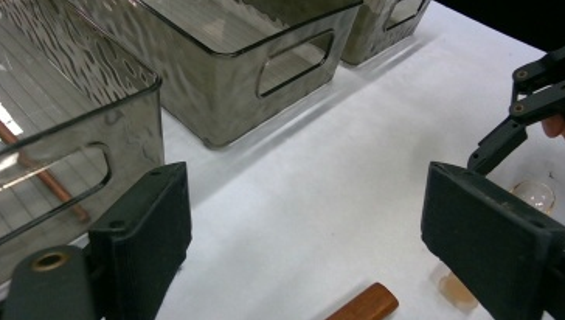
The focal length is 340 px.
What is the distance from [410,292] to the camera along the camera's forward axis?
192 millimetres

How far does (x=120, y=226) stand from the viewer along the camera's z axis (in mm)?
65

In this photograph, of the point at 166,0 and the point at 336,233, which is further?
the point at 166,0

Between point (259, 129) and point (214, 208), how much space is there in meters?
0.078

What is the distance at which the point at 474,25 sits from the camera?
477 mm

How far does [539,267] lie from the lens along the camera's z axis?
0.064 meters

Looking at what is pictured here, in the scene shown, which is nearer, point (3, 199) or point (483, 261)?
point (483, 261)

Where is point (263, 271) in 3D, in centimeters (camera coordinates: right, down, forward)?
(-1.1, 6.1, 18.5)

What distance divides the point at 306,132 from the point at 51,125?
177 mm

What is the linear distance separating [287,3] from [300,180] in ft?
0.589

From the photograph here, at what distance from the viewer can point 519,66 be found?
417mm

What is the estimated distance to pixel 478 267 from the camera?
7.7 centimetres

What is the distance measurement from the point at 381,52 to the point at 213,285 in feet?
0.997

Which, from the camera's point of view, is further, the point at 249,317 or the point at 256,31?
the point at 256,31

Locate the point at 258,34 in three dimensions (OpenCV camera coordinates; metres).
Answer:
(-0.025, -0.129, 0.346)

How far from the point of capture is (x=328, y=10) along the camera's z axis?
28.6 centimetres

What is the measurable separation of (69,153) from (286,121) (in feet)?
0.532

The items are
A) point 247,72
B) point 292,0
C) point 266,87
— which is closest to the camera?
point 247,72

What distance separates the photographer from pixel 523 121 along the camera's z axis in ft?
0.654

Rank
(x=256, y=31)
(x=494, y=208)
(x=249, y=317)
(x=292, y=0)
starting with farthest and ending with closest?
1. (x=256, y=31)
2. (x=292, y=0)
3. (x=249, y=317)
4. (x=494, y=208)

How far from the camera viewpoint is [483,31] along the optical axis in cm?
47.0

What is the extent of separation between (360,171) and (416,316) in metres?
0.101

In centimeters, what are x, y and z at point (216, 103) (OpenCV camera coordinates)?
(-4.0, -3.4, 20.3)
